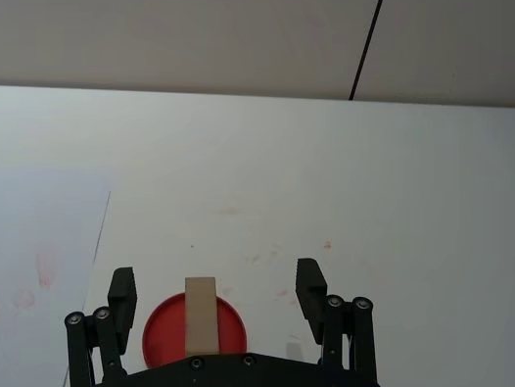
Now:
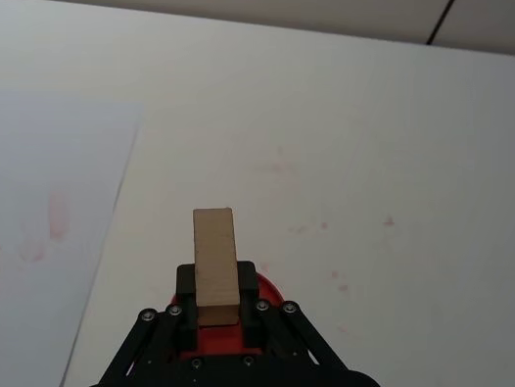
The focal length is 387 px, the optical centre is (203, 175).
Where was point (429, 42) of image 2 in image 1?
[351, 97]
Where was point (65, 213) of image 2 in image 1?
[52, 264]
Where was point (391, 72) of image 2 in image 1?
[321, 124]
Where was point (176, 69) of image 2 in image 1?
[141, 136]
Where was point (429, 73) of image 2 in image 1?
[352, 122]
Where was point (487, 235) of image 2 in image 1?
[407, 247]
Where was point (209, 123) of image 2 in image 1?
[171, 179]
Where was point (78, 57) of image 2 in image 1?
[56, 133]
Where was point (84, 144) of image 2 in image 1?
[65, 205]
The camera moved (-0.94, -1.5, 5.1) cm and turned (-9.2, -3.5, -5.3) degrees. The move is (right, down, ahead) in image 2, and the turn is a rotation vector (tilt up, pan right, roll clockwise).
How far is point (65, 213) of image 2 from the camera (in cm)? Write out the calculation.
In image 1: (52, 264)
Lens distortion: small
Without the rotation = (52, 264) rotated by (9.2, 3.5, 5.3) degrees = (77, 187)
Shift in y = 187 - 213 = -26 px
Pixels from centre = 187 - 175 = 12 px
Depth = (focal length × move down - pixels from centre × move ahead) / shift = (387 × (-1.5) - 12 × 5.1) / (-26) = (-580.5 - 61.2) / (-26) = -641.7 / (-26) = 24.7 cm
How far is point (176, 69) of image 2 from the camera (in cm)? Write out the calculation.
In image 1: (141, 136)
Lens distortion: small
Without the rotation = (141, 136) rotated by (9.2, 3.5, 5.3) degrees = (170, 68)
Shift in x = 170 - 176 = -6 px, too small to triangulate
Depth ≈ 33.9 cm
